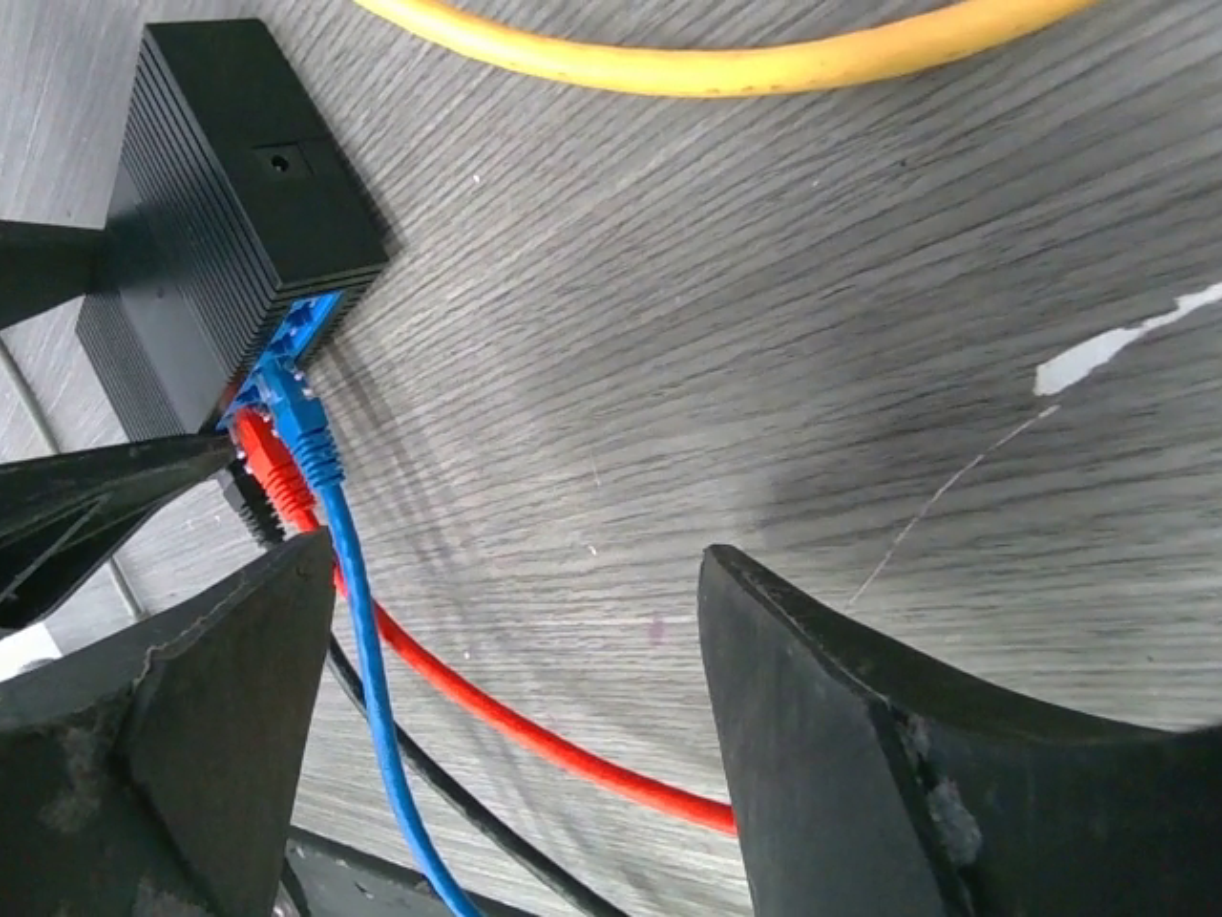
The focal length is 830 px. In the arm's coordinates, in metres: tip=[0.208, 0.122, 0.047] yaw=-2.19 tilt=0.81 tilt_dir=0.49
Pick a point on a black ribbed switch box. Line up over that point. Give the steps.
Black ribbed switch box: pixel (241, 234)
Spot straight below the gripper: (628, 476)
Offset right in the image ≈ -0.081 m
Offset up in the image ≈ 0.042 m
Image right, in the arm's axes = (cos(yaw), sin(yaw)) = (cos(-2.19), sin(-2.19)) = (-0.580, -0.814)
Image up, in the arm's axes = (-sin(yaw), cos(yaw)) = (0.814, -0.580)
Move = offset right × image right + offset up × image up = -0.081 × (-0.580, -0.814) + 0.042 × (0.814, -0.580) = (0.081, 0.042) m
New position = tip + move = (0.208, 0.122) + (0.081, 0.042) = (0.289, 0.164) m
Length of the move = √(0.081² + 0.042²) = 0.091 m
Lined up before the move (within 0.02 m)? 0.091 ≥ 0.02, so no
